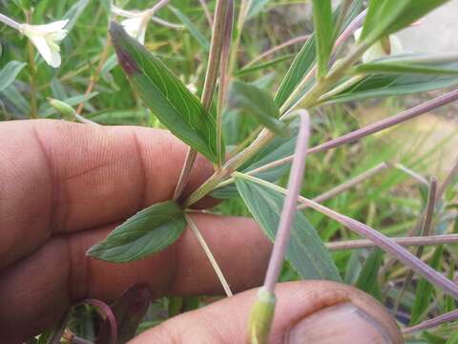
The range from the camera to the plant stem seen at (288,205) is 12.6 cm.
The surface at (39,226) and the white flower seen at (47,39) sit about 4.6 cm from each other.
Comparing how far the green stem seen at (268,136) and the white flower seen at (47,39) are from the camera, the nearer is the green stem.
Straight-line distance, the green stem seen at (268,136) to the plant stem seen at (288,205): 3.8 cm.
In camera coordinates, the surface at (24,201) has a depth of 18.9 cm.
